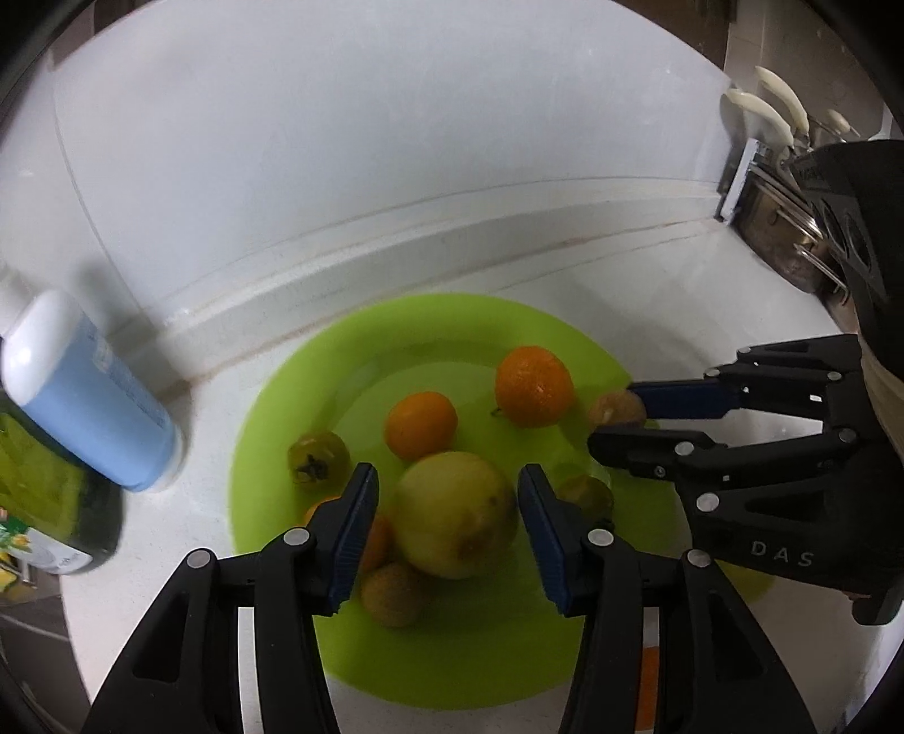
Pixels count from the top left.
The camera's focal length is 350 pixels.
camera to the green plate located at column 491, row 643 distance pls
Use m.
0.112 metres
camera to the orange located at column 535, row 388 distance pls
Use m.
0.155 metres
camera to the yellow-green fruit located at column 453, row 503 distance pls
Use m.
0.107 metres
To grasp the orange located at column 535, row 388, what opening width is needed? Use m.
0.039 metres
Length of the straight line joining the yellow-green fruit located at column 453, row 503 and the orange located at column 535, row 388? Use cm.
7.1 centimetres
